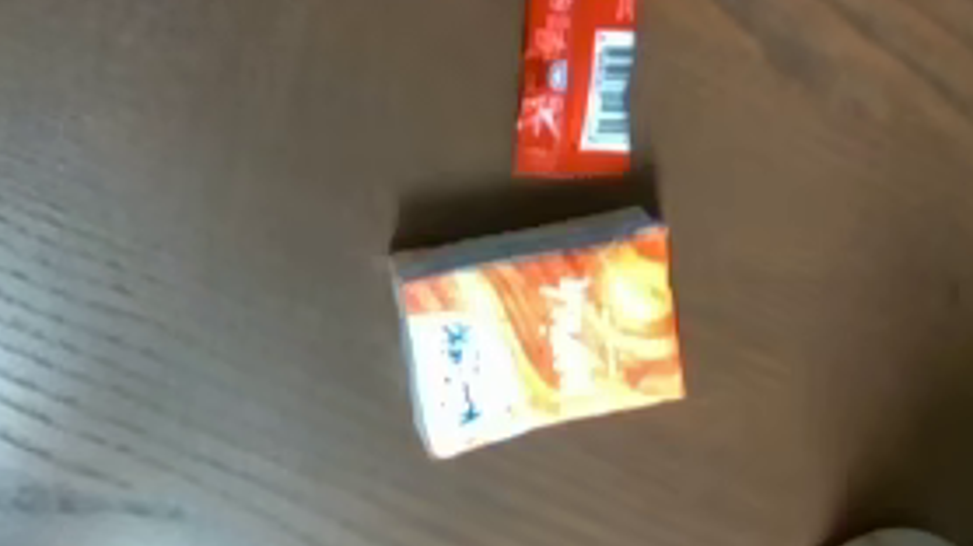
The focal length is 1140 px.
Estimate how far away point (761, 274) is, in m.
0.340
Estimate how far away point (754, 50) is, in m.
0.322
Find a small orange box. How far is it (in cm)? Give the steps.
Pixel: (544, 316)
Edge pixels: (409, 359), (673, 308)
Apparent size = √((673 - 409)² + (359 - 308)²) = 269 px
Real size ≈ 7.2 cm
Depth = focal length × real size / apparent size = 1140 × 7.2 / 269 = 30.5 cm
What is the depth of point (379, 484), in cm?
33.6
